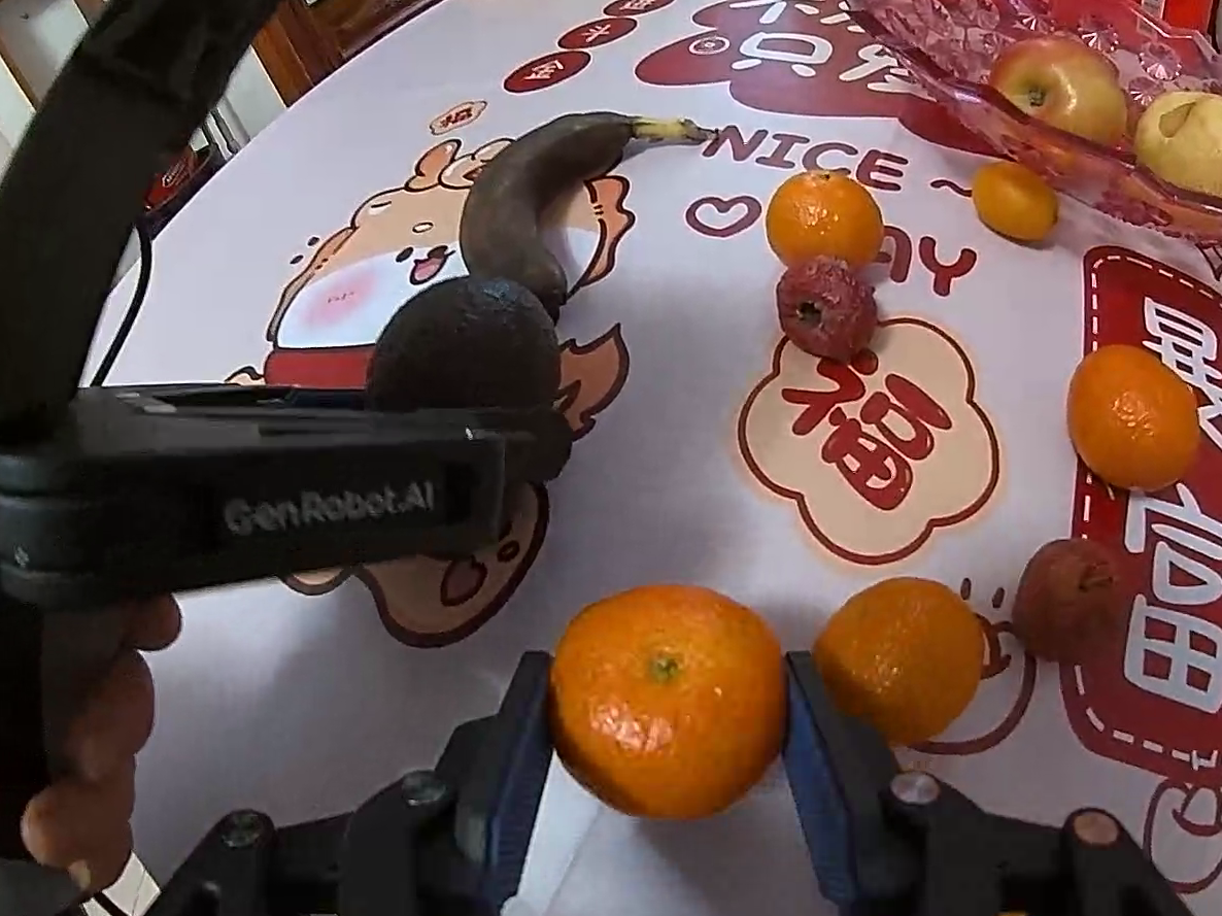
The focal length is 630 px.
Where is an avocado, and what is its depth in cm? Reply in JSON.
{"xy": [471, 340], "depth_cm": 15.3}
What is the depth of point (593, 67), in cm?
32.2
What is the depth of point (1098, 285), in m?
0.193
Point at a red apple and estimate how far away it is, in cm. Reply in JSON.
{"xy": [1055, 79], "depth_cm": 18.0}
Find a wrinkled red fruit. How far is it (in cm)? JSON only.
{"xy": [826, 307], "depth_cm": 17.6}
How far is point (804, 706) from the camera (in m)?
0.099
